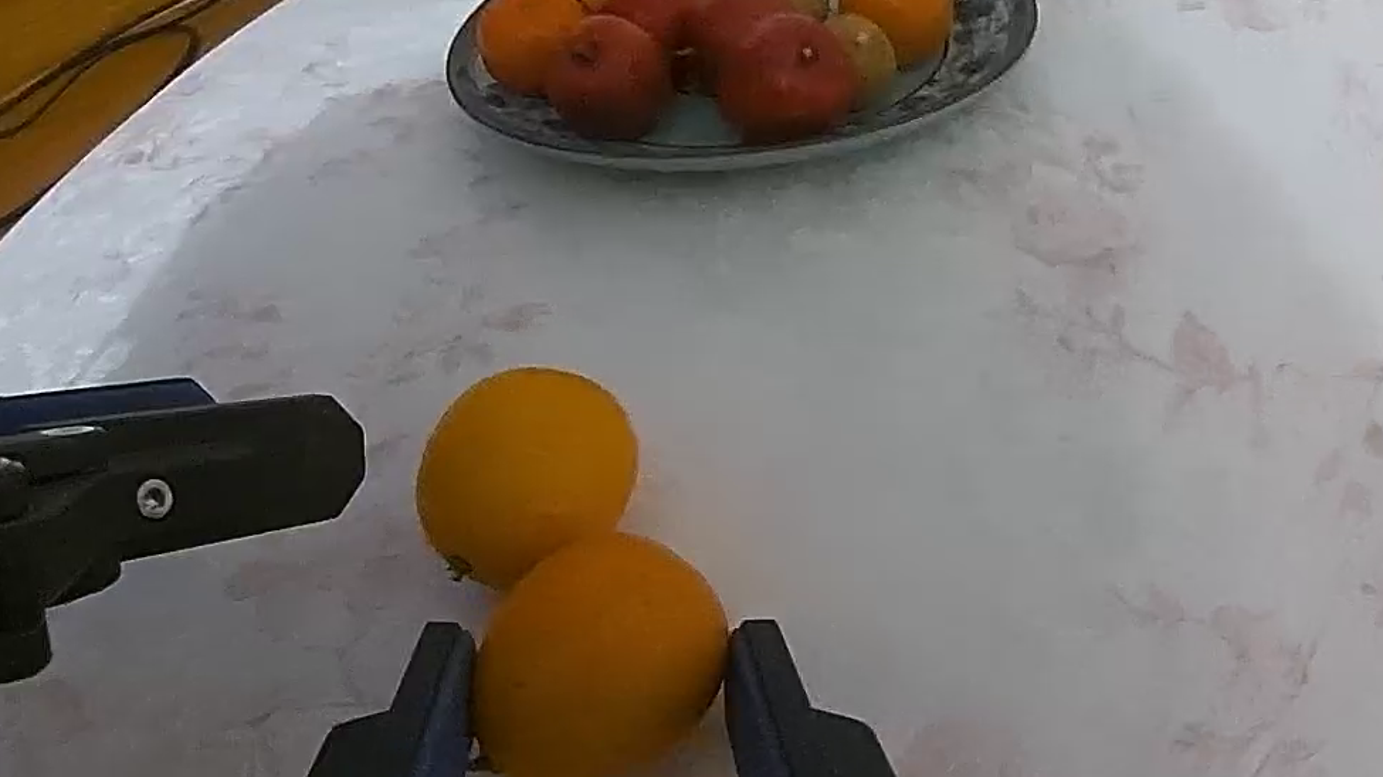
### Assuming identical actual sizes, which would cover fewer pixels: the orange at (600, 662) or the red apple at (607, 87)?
the red apple

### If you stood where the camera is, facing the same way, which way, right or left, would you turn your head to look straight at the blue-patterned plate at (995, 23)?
right

